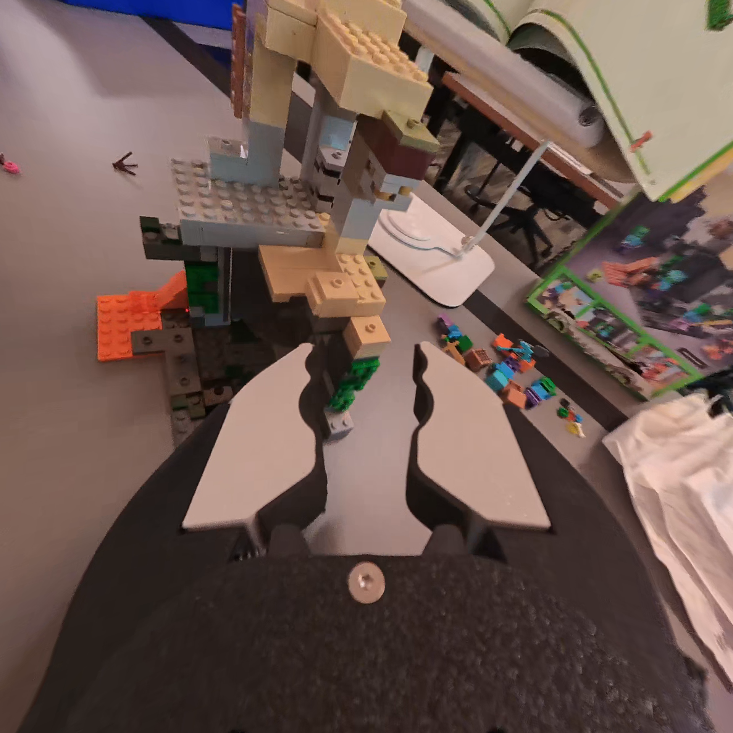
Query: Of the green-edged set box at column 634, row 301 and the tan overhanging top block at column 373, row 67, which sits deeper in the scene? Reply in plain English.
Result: Of the green-edged set box at column 634, row 301 and the tan overhanging top block at column 373, row 67, the camera is farther from the green-edged set box.
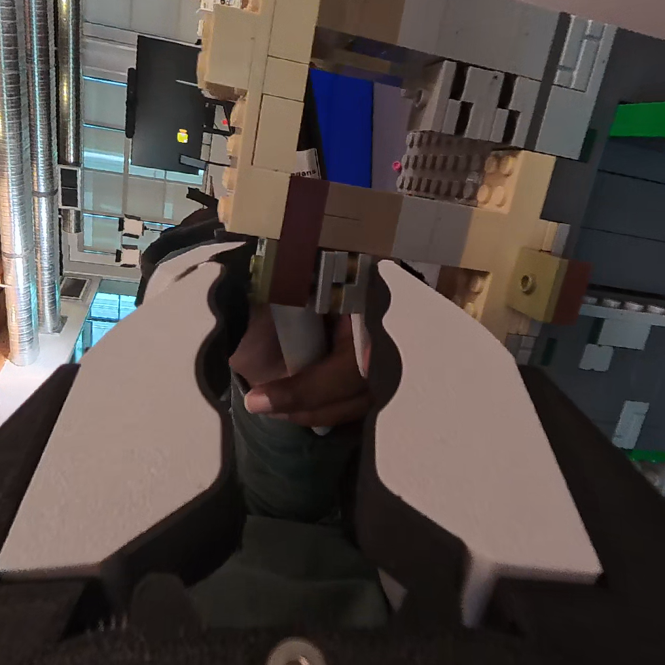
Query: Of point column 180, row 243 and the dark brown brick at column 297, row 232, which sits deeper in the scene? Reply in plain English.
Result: Of point column 180, row 243 and the dark brown brick at column 297, row 232, the camera is farther from point column 180, row 243.
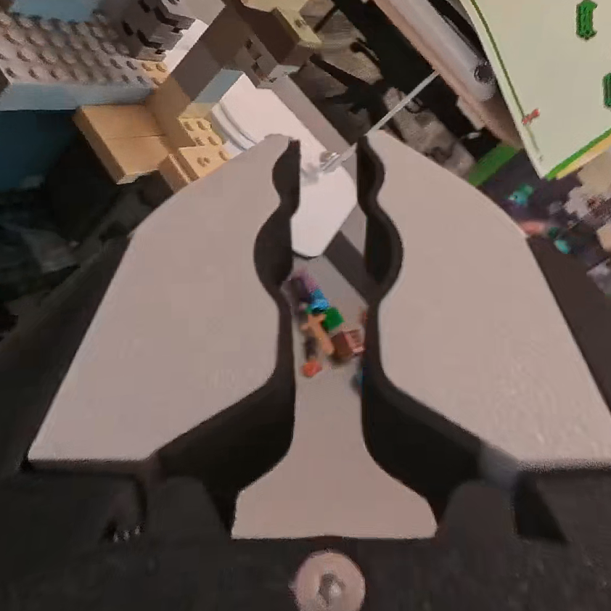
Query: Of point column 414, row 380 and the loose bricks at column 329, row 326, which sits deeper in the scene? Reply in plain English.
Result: Of point column 414, row 380 and the loose bricks at column 329, row 326, the camera is farther from the loose bricks at column 329, row 326.
